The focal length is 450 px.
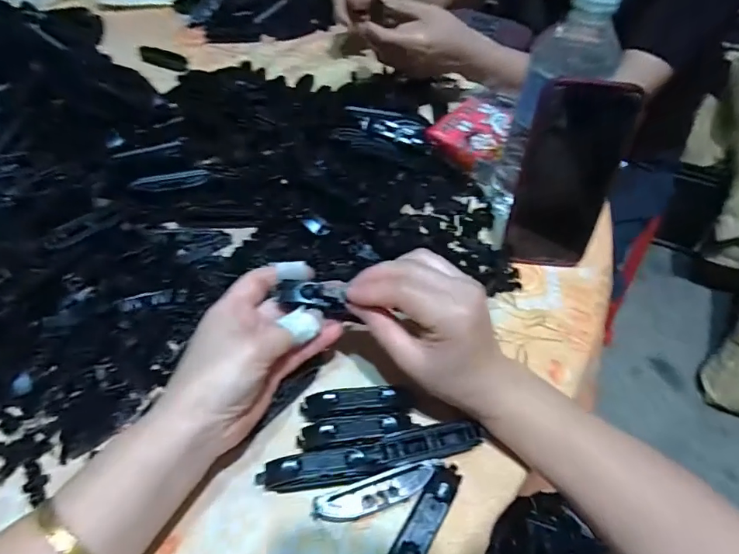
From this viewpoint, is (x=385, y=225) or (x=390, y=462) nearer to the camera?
(x=390, y=462)

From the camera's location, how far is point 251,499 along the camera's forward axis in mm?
283

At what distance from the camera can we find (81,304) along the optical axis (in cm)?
34.7

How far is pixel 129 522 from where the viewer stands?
0.755ft

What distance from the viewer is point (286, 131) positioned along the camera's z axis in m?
0.501

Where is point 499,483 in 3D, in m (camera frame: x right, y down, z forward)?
(0.085, 0.134, 0.289)

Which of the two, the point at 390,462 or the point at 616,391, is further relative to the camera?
the point at 616,391

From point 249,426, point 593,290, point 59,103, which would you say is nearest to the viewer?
point 249,426

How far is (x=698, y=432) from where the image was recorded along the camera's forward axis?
3.770 feet

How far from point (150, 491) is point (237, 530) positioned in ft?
0.213

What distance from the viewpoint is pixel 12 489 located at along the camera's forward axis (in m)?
0.295

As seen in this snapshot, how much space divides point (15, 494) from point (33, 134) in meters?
0.343

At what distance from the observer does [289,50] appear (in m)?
0.705

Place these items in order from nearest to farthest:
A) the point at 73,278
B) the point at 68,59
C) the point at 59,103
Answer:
the point at 73,278, the point at 59,103, the point at 68,59

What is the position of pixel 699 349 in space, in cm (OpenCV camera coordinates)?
(97.3, 21.4, 128.2)

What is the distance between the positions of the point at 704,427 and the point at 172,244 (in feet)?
4.450

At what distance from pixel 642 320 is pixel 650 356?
0.102 m

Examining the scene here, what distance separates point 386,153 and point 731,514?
0.403 meters

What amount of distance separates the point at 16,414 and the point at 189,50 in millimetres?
558

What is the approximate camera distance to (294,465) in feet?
0.928

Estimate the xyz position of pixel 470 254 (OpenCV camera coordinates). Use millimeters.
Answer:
(93, -20, 413)

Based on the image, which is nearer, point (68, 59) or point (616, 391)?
point (68, 59)

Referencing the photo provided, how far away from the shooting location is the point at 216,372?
0.255 m
